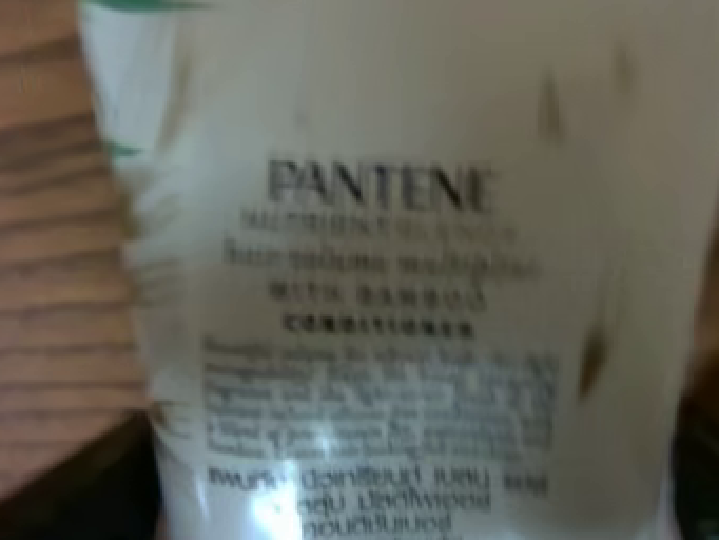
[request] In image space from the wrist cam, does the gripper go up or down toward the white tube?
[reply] up
